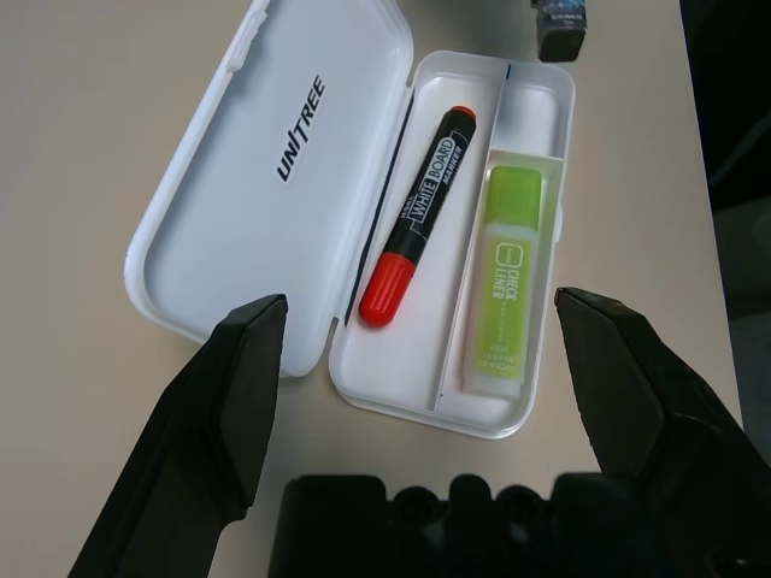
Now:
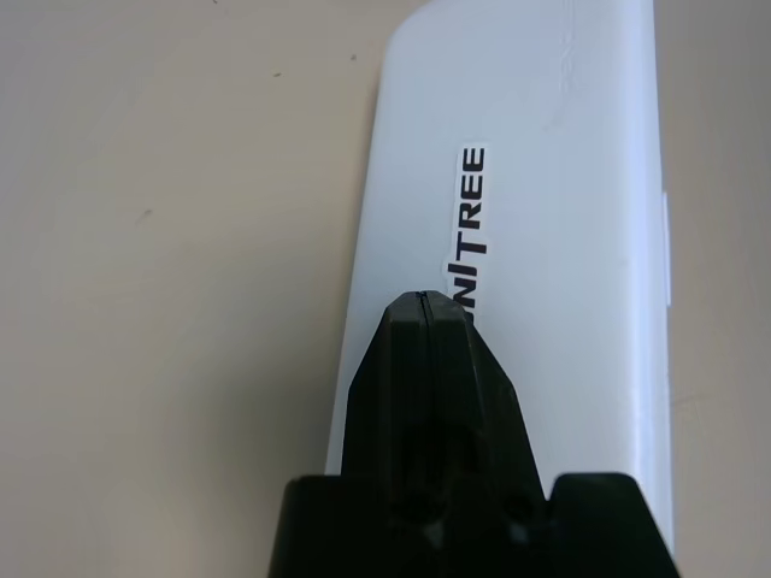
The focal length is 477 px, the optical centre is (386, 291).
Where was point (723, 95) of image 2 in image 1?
[628, 150]
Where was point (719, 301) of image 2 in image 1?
[604, 275]
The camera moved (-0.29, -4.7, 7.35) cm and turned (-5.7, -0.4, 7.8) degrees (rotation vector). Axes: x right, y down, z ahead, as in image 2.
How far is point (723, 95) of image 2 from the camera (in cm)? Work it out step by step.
Match in image 1: (628, 150)
Lens distortion: small
Without the rotation = (628, 150) rotated by (5.7, 0.4, -7.8) degrees = (616, 62)
Parallax in x = 616 - 723 = -107 px
Pixels from centre = 616 - 386 = 230 px
Depth = (focal length × move right - pixels from centre × move ahead) / parallax = (477 × (-0.29) - 230 × 7.35) / (-107) = (-138.33 - 1690.5) / (-107) = -1828.83 / (-107) = 17.1 cm
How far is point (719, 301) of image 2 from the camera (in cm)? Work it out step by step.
Match in image 1: (604, 275)
Lens distortion: small
Without the rotation = (604, 275) rotated by (5.7, 0.4, -7.8) degrees = (603, 197)
Parallax in x = 603 - 719 = -116 px
Pixels from centre = 603 - 386 = 217 px
Depth = (focal length × move right - pixels from centre × move ahead) / parallax = (477 × (-0.29) - 217 × 7.35) / (-116) = (-138.33 - 1594.95) / (-116) = -1733.28 / (-116) = 14.9 cm
